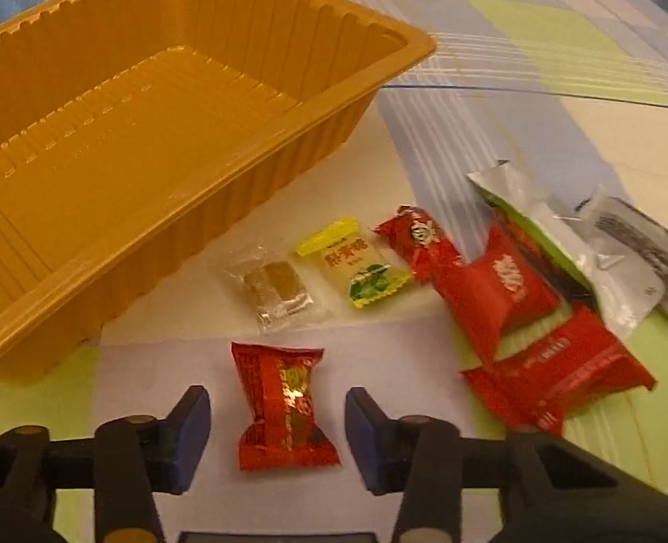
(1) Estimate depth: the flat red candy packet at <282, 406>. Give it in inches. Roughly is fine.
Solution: 6 in
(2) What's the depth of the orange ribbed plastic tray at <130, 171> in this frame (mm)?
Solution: 244 mm
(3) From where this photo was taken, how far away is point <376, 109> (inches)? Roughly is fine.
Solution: 12 in
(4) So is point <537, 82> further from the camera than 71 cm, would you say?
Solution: No
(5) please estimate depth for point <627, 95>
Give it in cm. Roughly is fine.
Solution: 36 cm
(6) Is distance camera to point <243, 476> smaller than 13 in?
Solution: Yes
